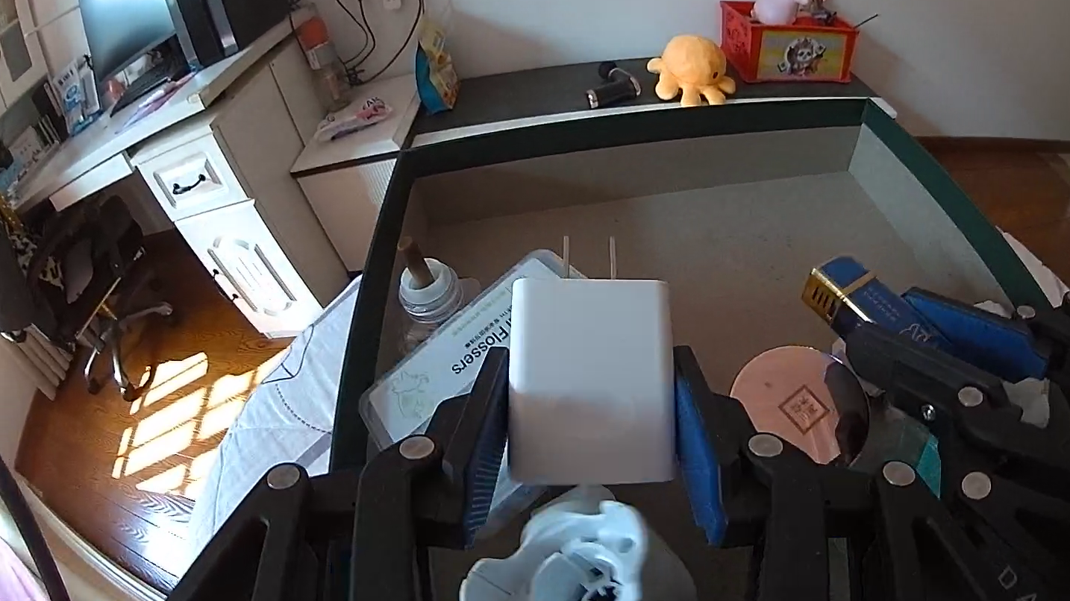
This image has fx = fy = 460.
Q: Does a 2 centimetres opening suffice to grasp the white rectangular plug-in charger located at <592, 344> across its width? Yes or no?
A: no
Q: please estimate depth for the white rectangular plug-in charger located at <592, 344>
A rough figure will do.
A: 10 centimetres
